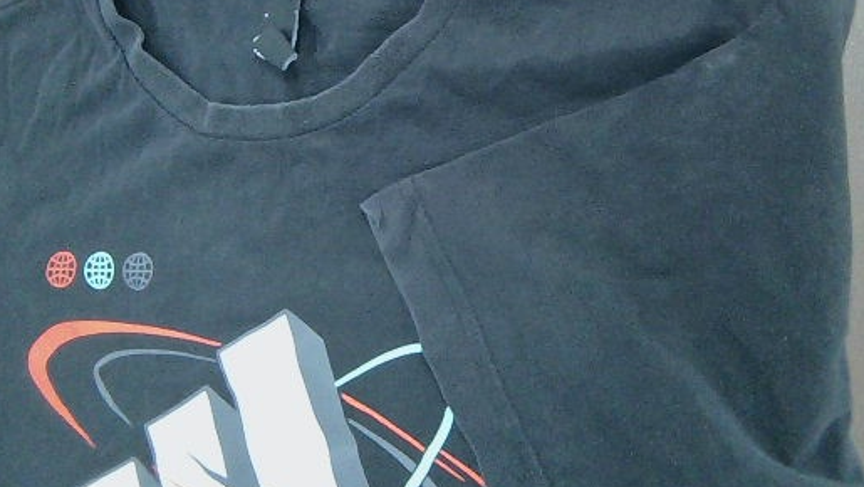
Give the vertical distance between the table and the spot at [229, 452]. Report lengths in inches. Its height is 0.0in.
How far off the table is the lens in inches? The camera is at 11.5in.
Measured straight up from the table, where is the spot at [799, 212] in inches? It's 0.8in up.
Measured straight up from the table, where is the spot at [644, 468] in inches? Its height is 0.7in.
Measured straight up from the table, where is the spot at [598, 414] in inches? It's 0.6in up.
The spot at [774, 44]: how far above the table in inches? It's 0.7in up.
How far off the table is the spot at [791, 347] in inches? It's 0.7in up.
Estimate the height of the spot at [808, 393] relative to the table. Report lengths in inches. It's 0.7in up.
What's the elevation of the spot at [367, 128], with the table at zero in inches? It's 0.0in up.
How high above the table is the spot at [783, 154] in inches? Its height is 0.7in.
